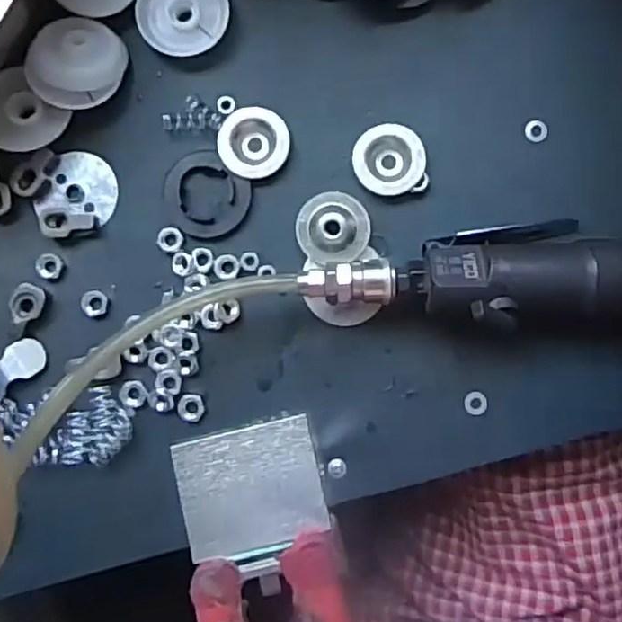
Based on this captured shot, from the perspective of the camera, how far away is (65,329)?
36.1 centimetres

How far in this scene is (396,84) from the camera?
1.144ft

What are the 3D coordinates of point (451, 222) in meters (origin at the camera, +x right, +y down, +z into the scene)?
(0.077, -0.048, 0.347)

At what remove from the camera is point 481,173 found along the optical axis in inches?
13.68

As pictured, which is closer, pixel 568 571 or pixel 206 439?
pixel 206 439

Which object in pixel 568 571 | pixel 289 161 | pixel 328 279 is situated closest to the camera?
pixel 328 279

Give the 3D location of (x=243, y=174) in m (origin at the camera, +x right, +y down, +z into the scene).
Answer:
(-0.037, -0.075, 0.349)

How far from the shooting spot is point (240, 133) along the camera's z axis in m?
0.349

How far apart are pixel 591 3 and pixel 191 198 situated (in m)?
0.245

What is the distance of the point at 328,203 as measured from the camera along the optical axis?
1.130 feet

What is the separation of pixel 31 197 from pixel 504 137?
0.262 m

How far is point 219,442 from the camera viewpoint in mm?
355

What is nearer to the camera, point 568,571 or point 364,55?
point 364,55

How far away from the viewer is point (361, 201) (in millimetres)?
348

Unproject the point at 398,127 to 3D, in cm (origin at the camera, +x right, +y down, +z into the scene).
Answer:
(4.8, -10.1, 34.5)

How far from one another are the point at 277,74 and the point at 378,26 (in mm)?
63

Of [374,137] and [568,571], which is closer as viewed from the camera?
[374,137]

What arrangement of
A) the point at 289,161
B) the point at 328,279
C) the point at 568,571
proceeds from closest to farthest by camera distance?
the point at 328,279
the point at 289,161
the point at 568,571

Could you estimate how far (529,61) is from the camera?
0.348m

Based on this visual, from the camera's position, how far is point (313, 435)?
0.356m

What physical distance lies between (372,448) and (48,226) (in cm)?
21.2

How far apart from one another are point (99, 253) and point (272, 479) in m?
0.155

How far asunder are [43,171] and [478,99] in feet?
0.797
